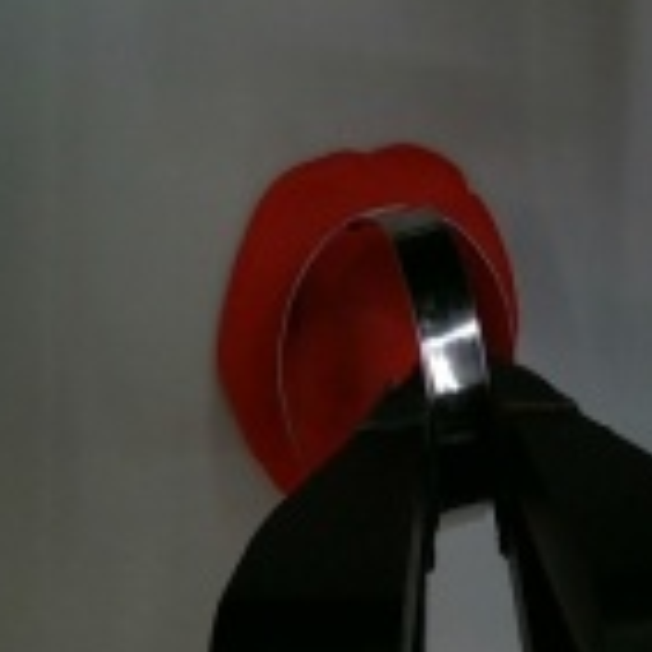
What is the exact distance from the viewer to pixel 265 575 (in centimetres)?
7.9

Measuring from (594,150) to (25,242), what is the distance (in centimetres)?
16.8

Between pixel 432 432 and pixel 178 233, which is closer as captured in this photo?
pixel 432 432

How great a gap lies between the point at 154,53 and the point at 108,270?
0.156ft

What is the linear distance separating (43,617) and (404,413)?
13.9cm

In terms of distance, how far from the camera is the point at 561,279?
21.9 centimetres

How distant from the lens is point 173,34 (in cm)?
21.0

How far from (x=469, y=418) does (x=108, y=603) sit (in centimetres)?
13.4

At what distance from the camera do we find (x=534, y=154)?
21.8 centimetres

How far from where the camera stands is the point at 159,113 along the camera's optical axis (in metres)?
0.210

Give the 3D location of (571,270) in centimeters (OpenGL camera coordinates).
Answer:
(7.7, 1.3, -21.9)

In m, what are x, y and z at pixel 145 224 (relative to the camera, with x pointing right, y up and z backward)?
(-0.050, 0.021, -0.210)

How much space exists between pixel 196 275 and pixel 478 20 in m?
0.102

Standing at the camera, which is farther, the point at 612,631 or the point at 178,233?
the point at 178,233

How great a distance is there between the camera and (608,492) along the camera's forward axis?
86mm

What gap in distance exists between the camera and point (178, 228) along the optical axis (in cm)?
21.1

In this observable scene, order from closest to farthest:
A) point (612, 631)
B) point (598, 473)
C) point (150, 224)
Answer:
1. point (612, 631)
2. point (598, 473)
3. point (150, 224)

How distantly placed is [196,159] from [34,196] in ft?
0.143

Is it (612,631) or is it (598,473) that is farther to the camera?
(598,473)

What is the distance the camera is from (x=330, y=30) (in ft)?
0.698

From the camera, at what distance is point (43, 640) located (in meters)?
0.211

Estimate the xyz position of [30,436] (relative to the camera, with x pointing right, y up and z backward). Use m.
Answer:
(-0.080, -0.023, -0.209)

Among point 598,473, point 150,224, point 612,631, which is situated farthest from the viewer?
point 150,224
